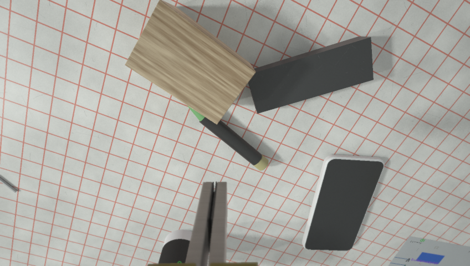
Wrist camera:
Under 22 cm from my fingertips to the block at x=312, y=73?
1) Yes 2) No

1

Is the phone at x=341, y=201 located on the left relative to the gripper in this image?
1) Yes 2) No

2

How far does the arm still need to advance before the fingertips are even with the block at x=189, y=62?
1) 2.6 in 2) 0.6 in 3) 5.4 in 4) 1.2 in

1

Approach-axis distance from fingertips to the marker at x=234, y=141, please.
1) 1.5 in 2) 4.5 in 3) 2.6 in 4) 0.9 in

2

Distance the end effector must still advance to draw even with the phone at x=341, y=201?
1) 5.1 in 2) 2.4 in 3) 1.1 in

1

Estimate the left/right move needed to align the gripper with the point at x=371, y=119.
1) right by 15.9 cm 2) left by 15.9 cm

1

